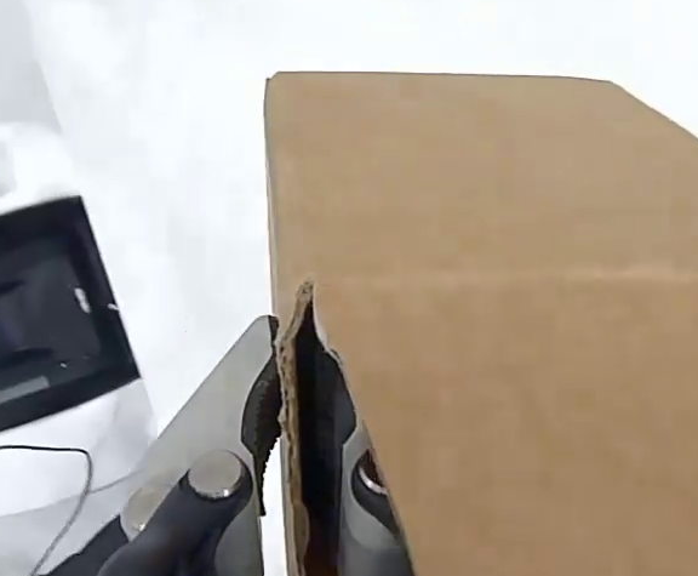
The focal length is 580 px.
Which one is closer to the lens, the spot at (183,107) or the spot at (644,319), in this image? the spot at (644,319)
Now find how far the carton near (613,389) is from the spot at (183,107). 41.0 centimetres
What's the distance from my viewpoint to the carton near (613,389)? 7.9 centimetres
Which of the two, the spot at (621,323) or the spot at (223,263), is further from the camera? the spot at (223,263)
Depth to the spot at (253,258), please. 43.2 centimetres
